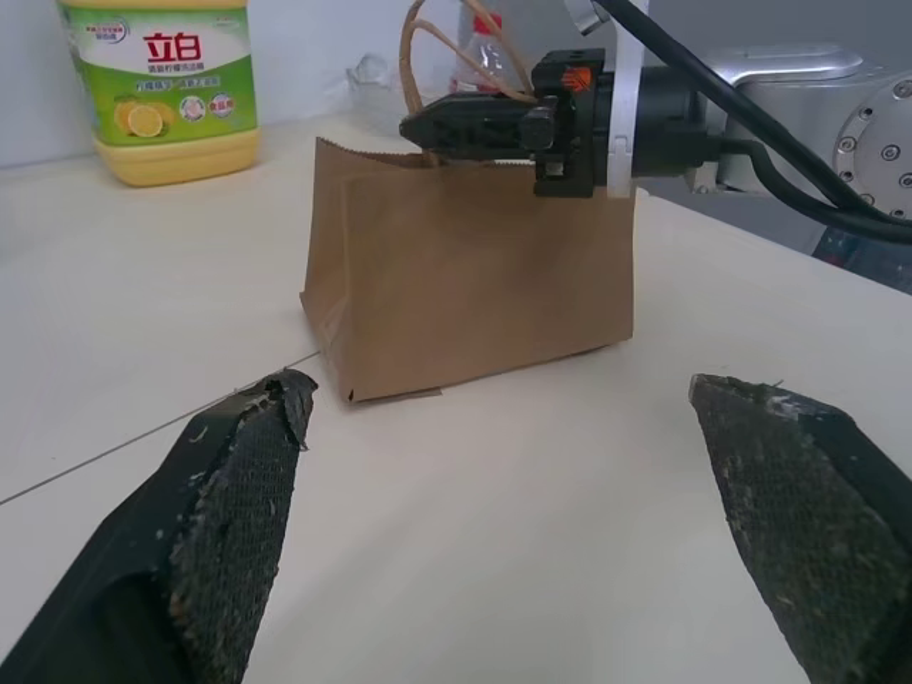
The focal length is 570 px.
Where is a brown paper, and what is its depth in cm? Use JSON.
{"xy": [451, 277], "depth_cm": 30.2}
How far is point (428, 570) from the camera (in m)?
0.24
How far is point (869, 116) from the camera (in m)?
0.19
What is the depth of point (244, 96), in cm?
52.5
